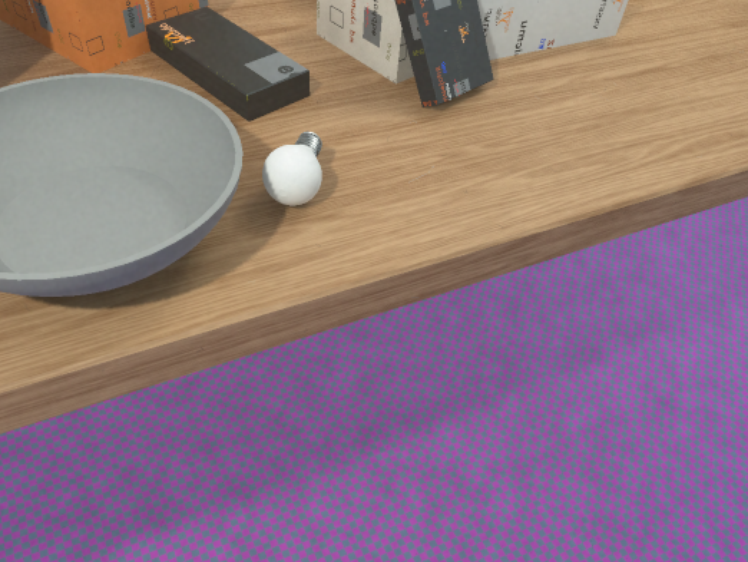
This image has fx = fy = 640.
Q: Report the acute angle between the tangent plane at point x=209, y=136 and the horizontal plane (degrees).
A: 59
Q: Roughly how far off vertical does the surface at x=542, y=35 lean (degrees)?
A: 0
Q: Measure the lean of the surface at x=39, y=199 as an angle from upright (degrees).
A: 90
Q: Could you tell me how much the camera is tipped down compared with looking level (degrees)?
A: 46
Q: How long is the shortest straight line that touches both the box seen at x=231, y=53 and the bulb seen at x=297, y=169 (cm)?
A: 5.0
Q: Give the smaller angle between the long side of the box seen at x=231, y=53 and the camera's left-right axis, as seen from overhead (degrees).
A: 46
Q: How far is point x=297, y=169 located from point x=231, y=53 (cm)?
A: 13.8
